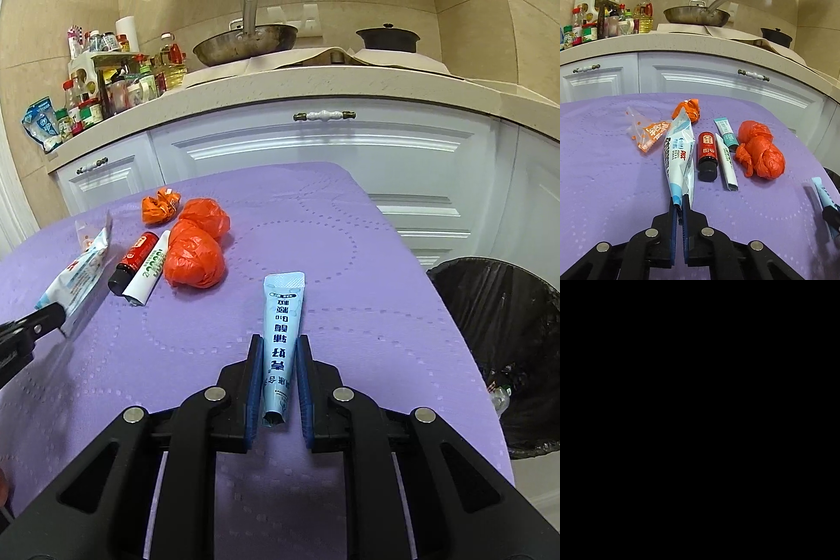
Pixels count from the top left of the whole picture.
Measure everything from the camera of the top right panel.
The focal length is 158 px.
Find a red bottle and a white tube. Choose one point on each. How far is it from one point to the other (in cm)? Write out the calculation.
Red bottle: pixel (706, 154), depth ~ 18.0 cm
White tube: pixel (726, 165), depth ~ 17.7 cm
Gap in the image plane ~ 2.6 cm
Depth gap = 18.0 - 17.7 = 0.3 cm
Total distance = sqrt(gap in the image plane**2 + depth gap**2) = sqrt(2.6**2 + 0.3**2) = 2.6 cm
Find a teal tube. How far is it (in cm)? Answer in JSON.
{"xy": [725, 131], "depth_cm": 23.8}
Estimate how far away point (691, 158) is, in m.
0.160
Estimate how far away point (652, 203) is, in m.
0.150
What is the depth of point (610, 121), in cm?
26.6
